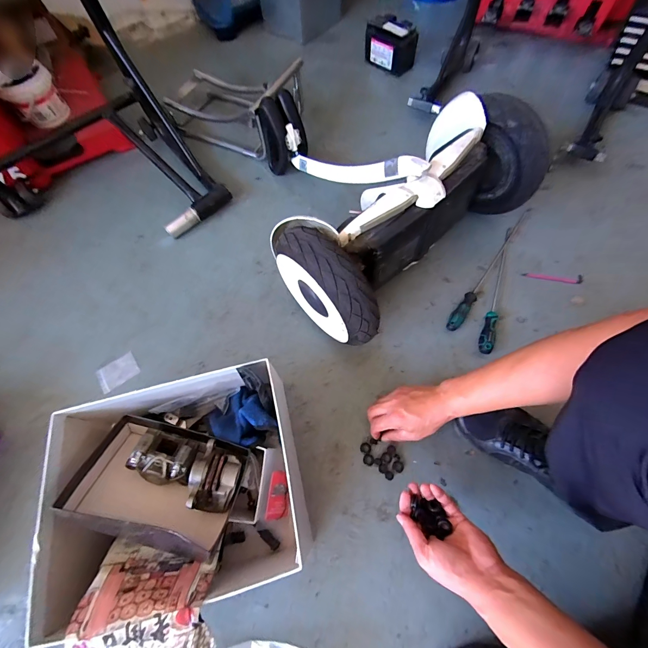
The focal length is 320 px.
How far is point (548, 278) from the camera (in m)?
0.71
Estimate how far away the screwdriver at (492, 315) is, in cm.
70.4
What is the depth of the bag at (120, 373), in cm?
68.0
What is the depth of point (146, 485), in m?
0.45
